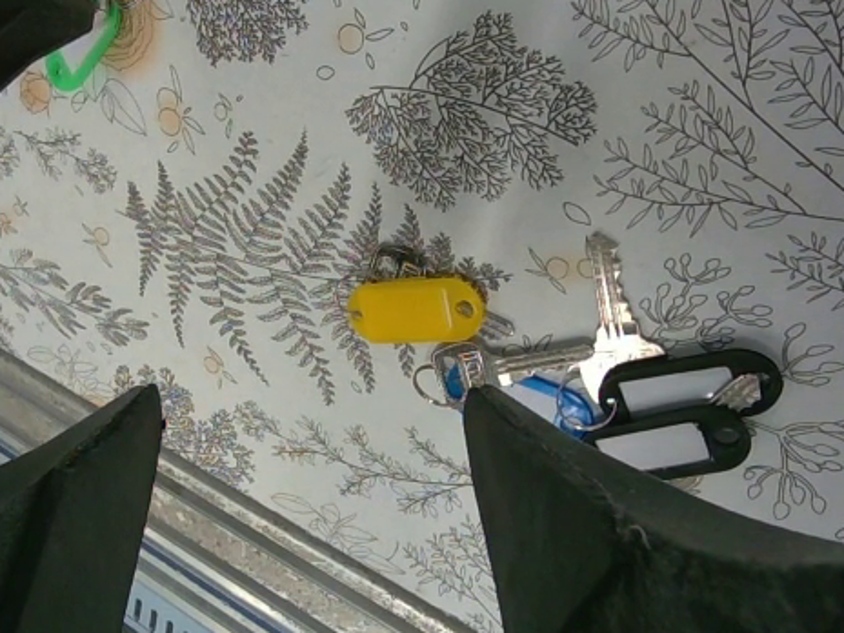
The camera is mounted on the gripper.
At its longest, the yellow-tagged key at <439, 308> measures roughly 47 mm.
The distance from the camera to the bare silver key at <621, 344> is 212 mm.
The yellow-tagged key at <439, 308> has a width of 21 mm.
